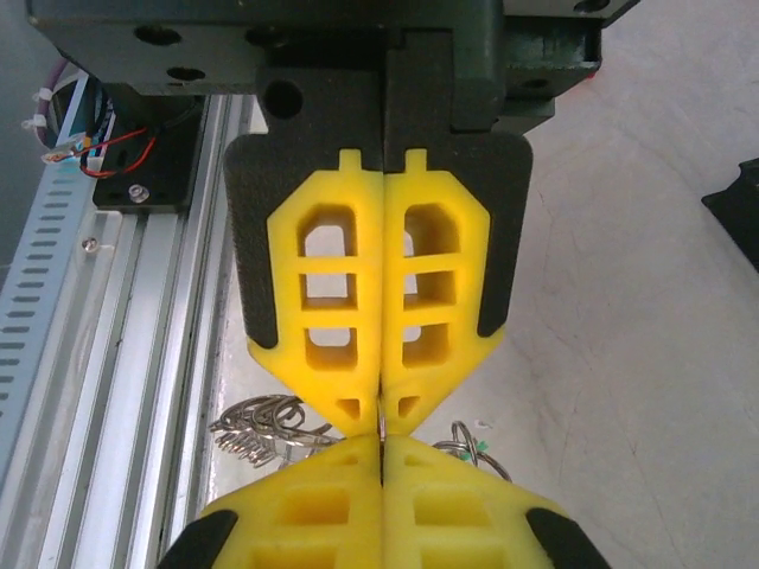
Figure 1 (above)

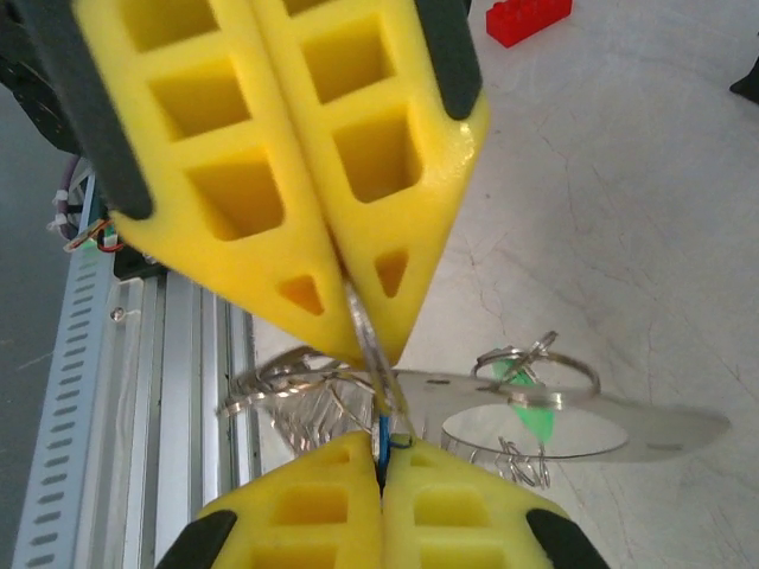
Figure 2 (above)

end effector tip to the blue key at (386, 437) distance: 1.3 cm
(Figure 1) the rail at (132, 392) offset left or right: 15.3 cm left
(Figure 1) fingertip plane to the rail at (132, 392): 16.1 cm
